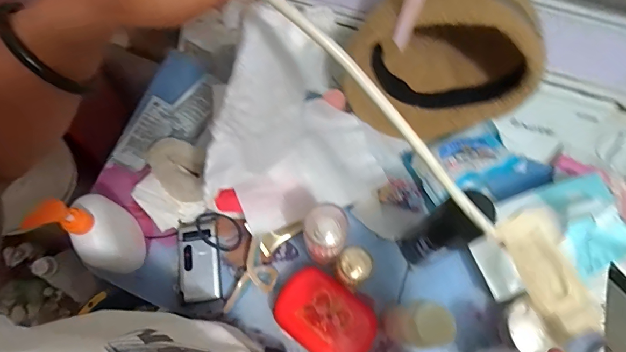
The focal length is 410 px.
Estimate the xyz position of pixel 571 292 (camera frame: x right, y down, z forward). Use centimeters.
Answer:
(16.7, 7.5, 26.5)

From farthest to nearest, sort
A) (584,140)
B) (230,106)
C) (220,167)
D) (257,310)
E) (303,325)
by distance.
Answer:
(584,140) > (257,310) > (303,325) > (220,167) > (230,106)

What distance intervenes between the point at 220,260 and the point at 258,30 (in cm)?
34.6

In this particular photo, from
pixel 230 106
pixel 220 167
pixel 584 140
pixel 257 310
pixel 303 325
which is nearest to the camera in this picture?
pixel 230 106

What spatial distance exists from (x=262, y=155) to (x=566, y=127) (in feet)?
1.467

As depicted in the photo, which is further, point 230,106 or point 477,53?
point 477,53

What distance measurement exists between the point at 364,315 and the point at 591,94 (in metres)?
0.447

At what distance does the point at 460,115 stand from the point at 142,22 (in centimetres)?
44.1

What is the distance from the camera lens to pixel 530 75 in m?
0.482

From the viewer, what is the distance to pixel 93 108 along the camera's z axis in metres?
0.960

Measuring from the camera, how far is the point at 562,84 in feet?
1.913

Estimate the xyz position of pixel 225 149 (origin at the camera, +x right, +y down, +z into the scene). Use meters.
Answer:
(-0.088, -0.026, 0.411)

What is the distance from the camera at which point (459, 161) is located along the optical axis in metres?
0.559

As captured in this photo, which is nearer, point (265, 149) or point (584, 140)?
point (265, 149)

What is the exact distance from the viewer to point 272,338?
0.523m

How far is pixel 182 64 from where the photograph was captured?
0.657 metres

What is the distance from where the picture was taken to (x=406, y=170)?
0.583 metres

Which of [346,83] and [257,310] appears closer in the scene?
[257,310]

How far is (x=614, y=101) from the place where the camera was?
0.575 m

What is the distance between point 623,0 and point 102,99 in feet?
3.176

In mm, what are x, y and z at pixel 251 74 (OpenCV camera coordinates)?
(-49, -82, 327)

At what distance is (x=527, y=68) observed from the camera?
47.7 centimetres

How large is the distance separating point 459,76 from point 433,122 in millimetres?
96
